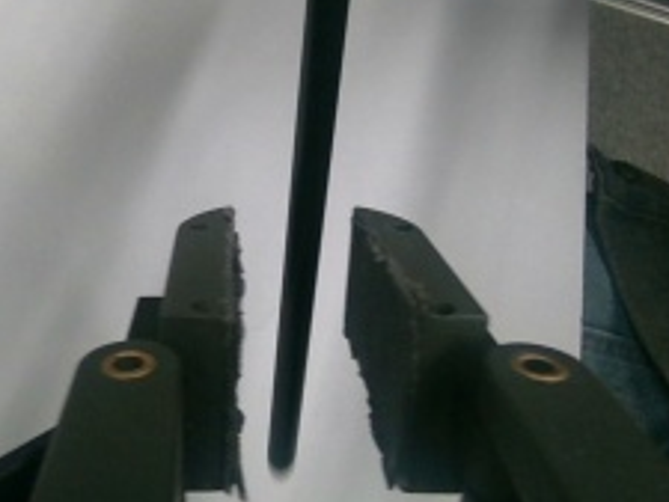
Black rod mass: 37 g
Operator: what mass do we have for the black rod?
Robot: The black rod's mass is 37 g.
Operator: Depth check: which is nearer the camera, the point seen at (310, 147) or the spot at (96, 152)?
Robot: point seen at (310, 147)
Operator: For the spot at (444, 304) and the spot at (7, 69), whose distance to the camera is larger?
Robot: spot at (7, 69)
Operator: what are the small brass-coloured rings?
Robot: They look like metal bushings or eyelets set into the dark gripper parts.
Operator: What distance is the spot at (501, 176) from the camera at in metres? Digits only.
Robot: 0.227
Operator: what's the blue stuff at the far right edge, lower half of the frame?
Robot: It looks like blue denim, probably someone's jeans.
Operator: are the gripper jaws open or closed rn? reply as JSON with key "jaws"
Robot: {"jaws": "open"}
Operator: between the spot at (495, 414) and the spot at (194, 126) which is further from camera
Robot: spot at (194, 126)
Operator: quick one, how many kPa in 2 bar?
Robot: 2 bar is 200 kPa.
